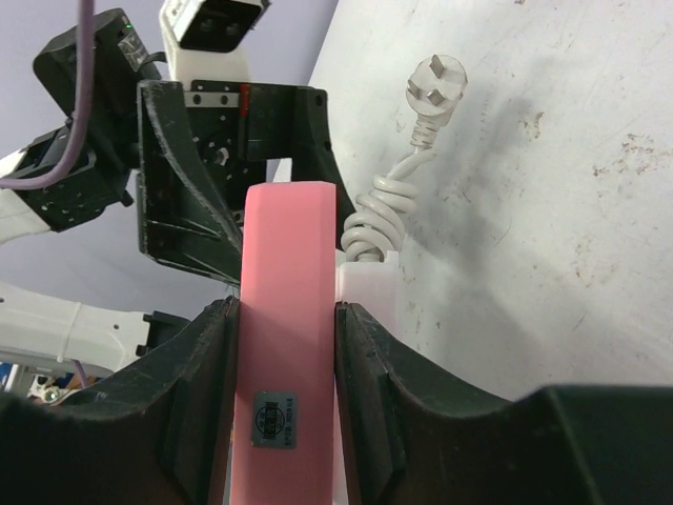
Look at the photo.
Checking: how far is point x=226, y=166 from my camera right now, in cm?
29.7cm
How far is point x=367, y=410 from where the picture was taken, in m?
0.089m
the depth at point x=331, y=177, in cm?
30.8cm
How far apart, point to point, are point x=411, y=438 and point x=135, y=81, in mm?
314mm
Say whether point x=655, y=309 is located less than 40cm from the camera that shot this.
yes
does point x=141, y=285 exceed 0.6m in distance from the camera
yes
